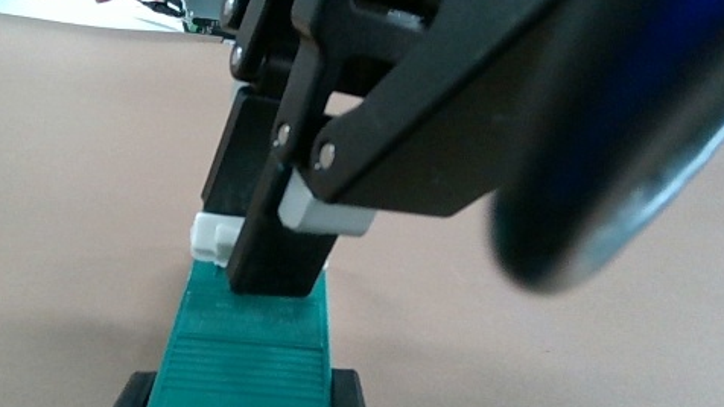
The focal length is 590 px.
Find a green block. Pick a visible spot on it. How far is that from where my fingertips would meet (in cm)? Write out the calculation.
Where the fingertips would meet: at (244, 403), depth ≈ 16.4 cm
Green block: at (241, 394), depth ≈ 13.2 cm
Forward = object depth - fingertip depth = 13.2 - 16.4 = -3.2 cm
Right of the fingertips ≈ 0.1 cm
Down from the fingertips ≈ -1.4 cm
Total distance = √(forward² + right² + down²) = √((-3.2)² + 0.1² + (-1.4)²) = 3.5 cm
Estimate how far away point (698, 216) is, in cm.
36.5
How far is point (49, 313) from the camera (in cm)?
19.4
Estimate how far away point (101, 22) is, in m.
0.63
